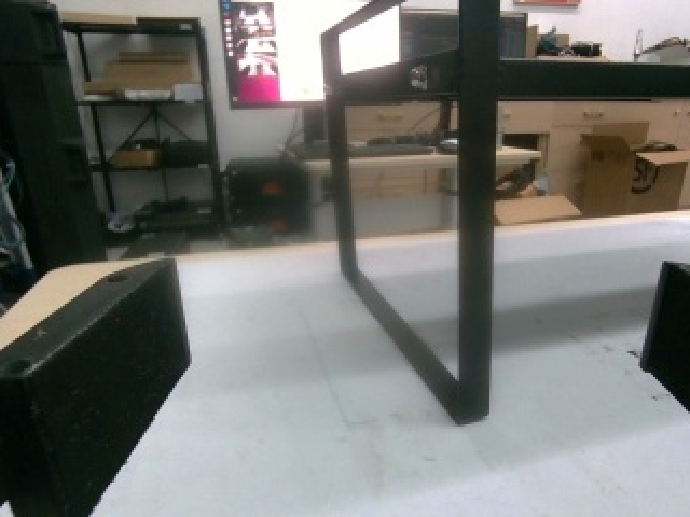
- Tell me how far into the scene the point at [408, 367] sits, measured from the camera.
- 9.9 in.
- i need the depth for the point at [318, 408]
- 8.7 in.
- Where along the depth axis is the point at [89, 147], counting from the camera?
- 115.2 in.
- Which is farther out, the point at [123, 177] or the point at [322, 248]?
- The point at [123, 177].
